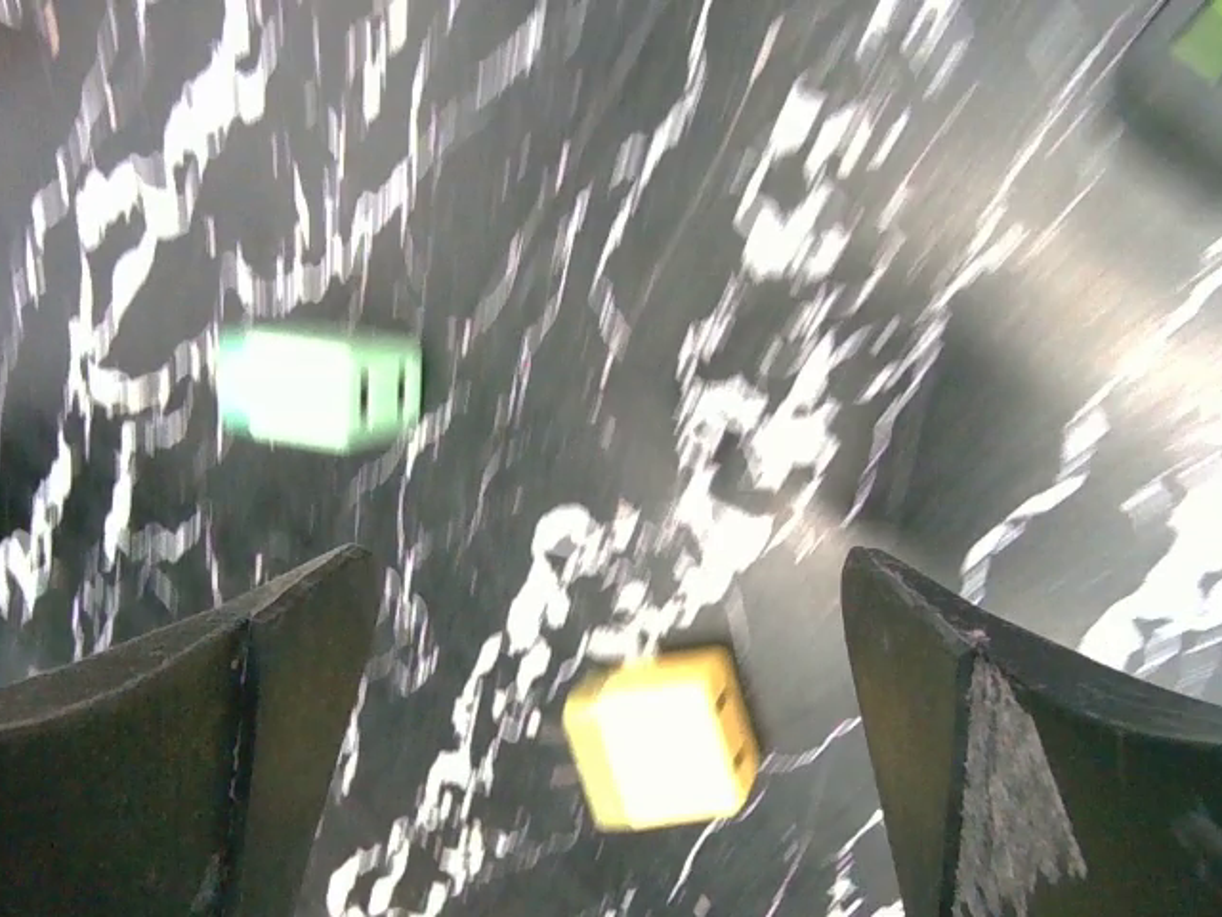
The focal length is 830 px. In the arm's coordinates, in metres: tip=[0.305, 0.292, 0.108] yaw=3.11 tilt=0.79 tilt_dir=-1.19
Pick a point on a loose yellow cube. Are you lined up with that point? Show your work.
Loose yellow cube: pixel (659, 736)
Spot straight below the gripper: (738, 480)
Offset right in the picture ≈ -0.015 m
Offset up in the picture ≈ -0.069 m
Picture right, in the arm's axes = (cos(yaw), sin(yaw)) = (cos(3.11), sin(3.11)) = (-1.000, 0.032)
Picture up, in the arm's axes = (-sin(yaw), cos(yaw)) = (-0.032, -1.000)
Move = offset right * picture right + offset up * picture up = -0.015 * (-1.000, 0.032) + (-0.069) * (-0.032, -1.000) = (0.017, 0.069) m
Target = tip + move = (0.305, 0.292) + (0.017, 0.069) = (0.322, 0.361) m
Distance to move = sqrt(0.017^2 + 0.069^2) = 0.071 m
Lined up (within 0.02 m)? 0.071 >= 0.02, so no
